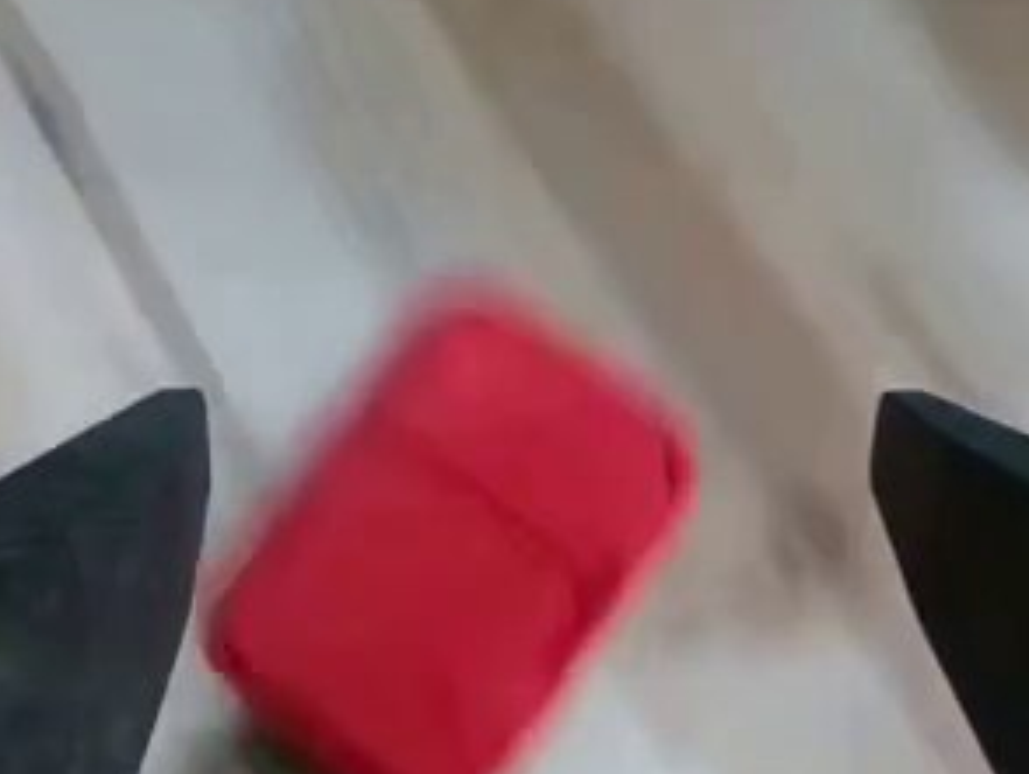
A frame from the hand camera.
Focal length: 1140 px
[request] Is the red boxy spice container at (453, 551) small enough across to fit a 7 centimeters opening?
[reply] yes
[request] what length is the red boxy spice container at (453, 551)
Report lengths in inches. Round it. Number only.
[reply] 3
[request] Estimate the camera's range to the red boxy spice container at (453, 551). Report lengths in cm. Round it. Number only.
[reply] 15
